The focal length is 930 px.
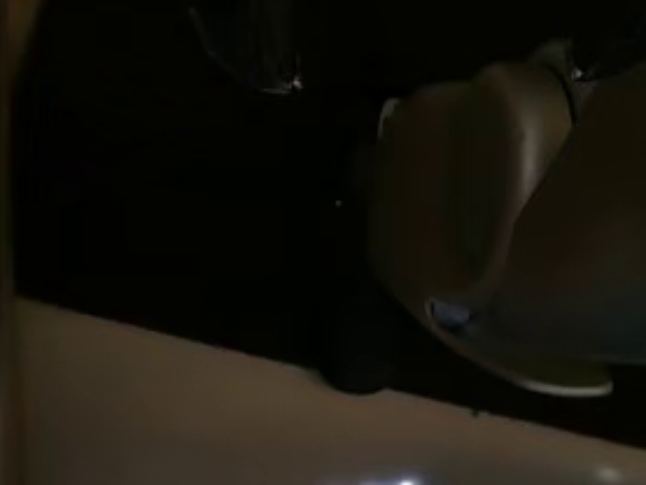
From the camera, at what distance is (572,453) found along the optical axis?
0.65 m

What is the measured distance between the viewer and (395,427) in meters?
0.64

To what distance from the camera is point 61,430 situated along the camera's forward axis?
0.62m

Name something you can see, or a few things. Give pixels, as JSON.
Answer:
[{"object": "pale rounded fitting", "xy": [476, 220]}]

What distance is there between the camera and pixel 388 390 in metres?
0.63

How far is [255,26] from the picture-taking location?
9.6 cm

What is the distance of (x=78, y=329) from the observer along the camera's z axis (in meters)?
0.63

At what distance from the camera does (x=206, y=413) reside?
63.6cm
